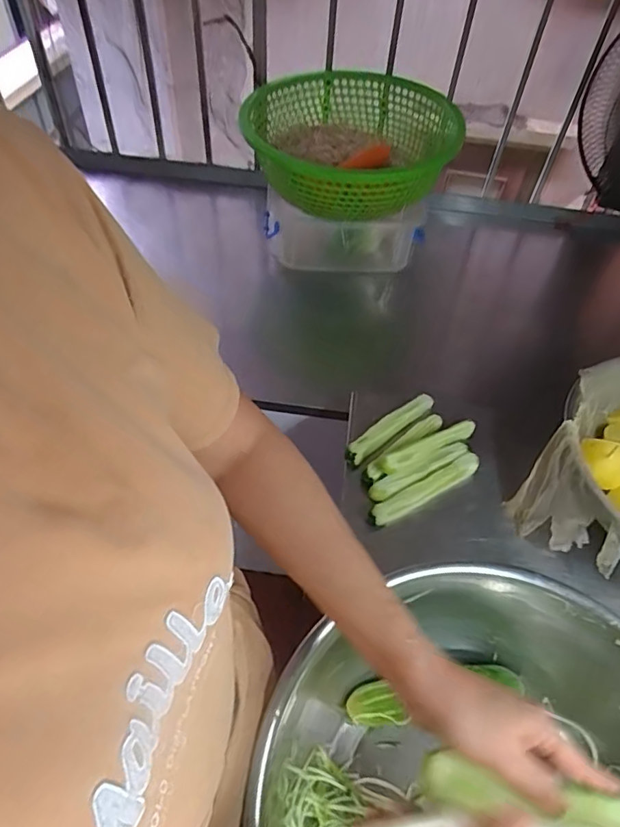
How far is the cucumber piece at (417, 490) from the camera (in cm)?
70.5
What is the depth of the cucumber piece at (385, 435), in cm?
77.4
